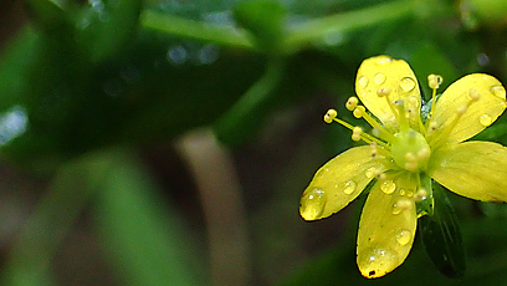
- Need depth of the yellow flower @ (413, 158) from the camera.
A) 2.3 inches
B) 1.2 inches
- A
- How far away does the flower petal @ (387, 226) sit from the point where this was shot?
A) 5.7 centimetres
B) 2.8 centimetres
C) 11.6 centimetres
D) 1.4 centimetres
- A
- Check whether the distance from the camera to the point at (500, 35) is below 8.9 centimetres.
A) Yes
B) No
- A
